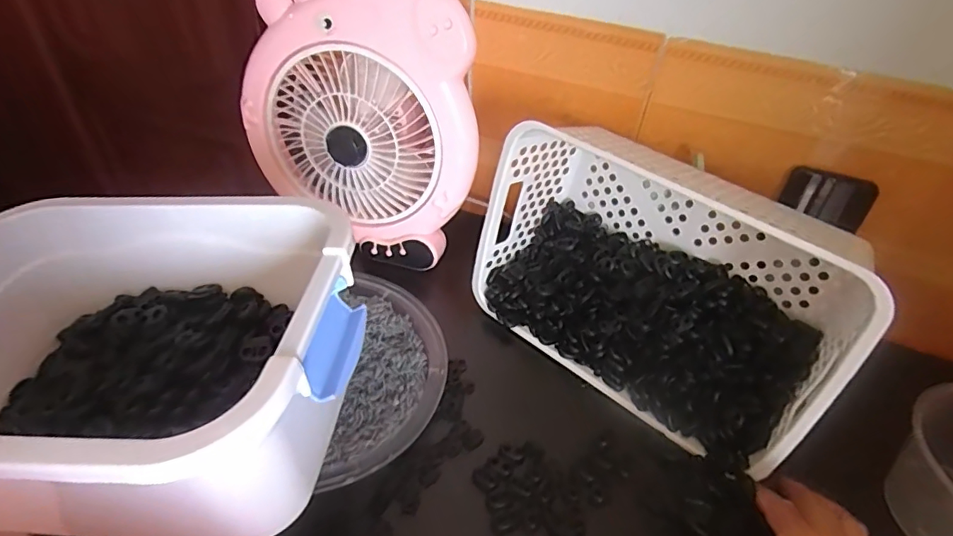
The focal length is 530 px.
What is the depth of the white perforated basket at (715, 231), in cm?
47.9
